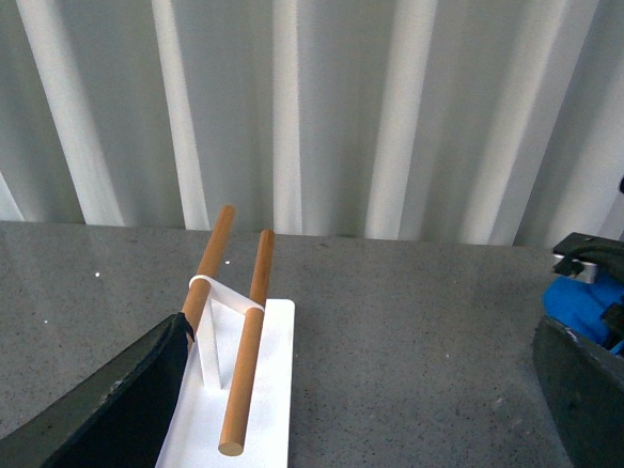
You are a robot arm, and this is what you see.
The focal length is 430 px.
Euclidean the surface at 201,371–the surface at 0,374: 20 cm
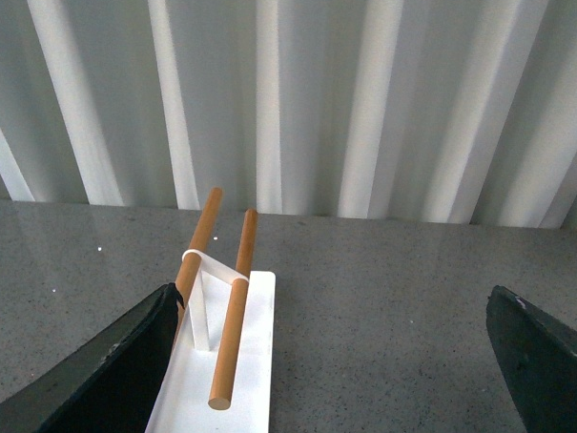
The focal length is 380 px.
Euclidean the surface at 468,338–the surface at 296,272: 23 cm
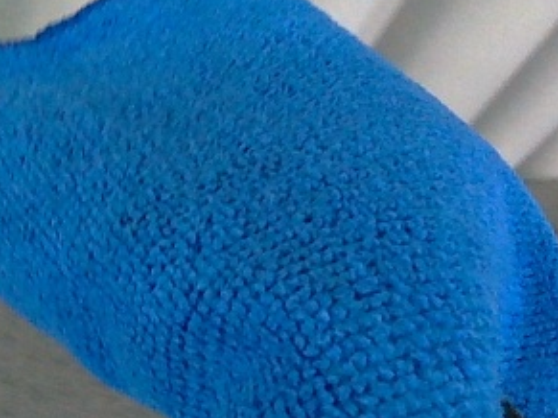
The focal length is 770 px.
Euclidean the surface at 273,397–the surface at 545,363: 6 cm
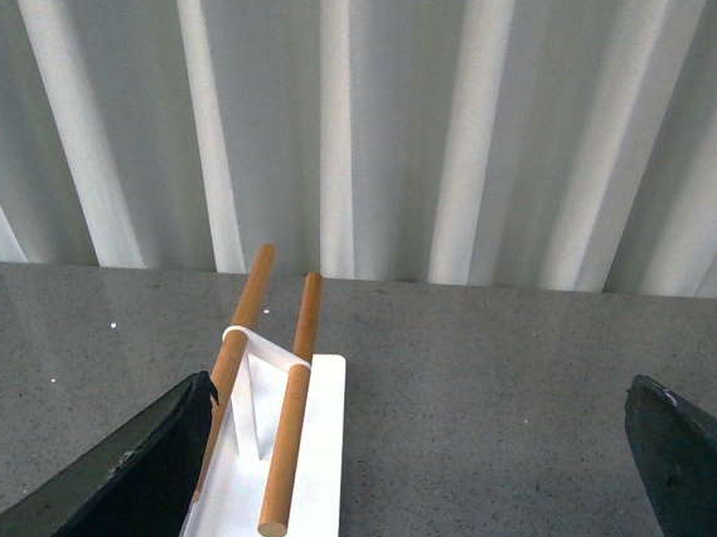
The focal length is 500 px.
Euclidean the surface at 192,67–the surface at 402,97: 22 cm
